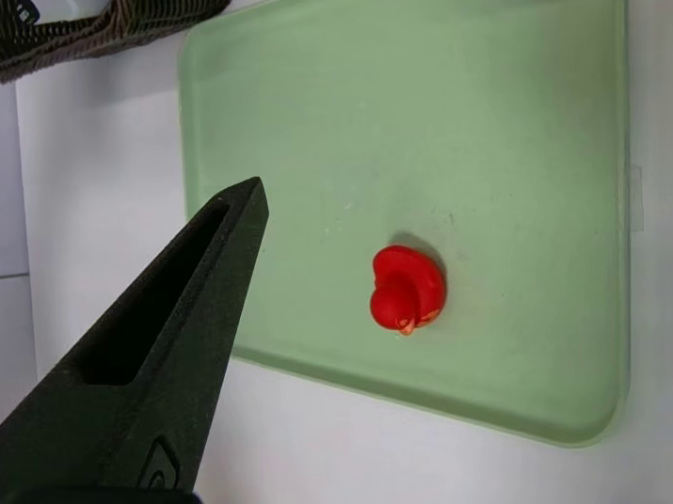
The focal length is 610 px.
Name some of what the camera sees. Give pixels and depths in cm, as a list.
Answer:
- white marker (65, 5): 39.3 cm

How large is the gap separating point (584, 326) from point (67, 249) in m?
0.646

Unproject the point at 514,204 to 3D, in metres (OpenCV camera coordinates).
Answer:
(0.095, -0.025, 0.315)

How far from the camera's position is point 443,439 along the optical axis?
370 mm

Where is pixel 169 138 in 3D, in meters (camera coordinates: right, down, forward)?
(-0.146, -0.103, 0.579)

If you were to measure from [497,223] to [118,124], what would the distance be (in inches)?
18.06

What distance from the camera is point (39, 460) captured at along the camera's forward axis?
6.8cm

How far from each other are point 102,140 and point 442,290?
47.0cm

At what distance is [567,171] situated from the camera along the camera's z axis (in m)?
0.291

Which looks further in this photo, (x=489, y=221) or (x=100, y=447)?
(x=489, y=221)

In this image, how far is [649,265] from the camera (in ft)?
0.871

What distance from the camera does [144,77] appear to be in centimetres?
60.5

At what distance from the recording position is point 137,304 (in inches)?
3.58

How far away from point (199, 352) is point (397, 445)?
1.095 ft

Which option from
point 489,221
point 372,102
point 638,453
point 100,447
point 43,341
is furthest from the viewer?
point 43,341

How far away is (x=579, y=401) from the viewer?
0.976 ft

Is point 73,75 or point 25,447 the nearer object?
point 25,447

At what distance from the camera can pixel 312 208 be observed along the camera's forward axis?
436mm
